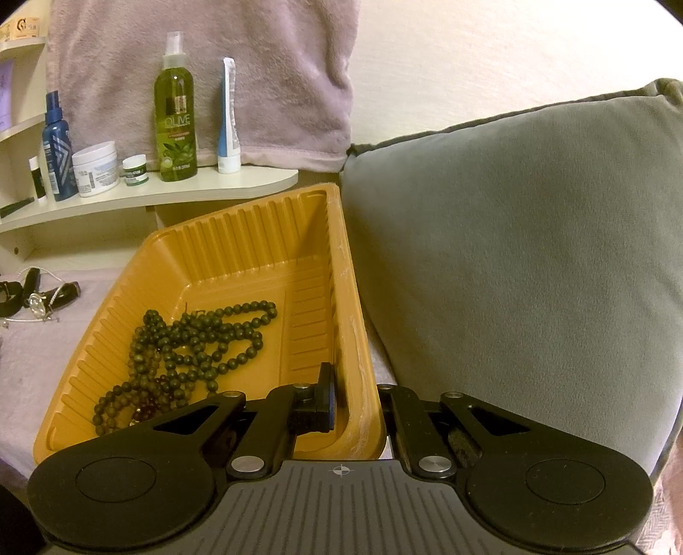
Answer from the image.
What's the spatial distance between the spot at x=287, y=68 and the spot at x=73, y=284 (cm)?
Approx. 34.3cm.
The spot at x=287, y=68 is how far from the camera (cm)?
Approx. 28.8cm.
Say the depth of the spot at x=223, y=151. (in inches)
Approx. 12.3in.
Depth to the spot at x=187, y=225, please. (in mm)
Approx. 290mm.
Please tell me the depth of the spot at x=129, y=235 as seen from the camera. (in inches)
Approx. 15.4in.
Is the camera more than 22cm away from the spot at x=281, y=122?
Yep.
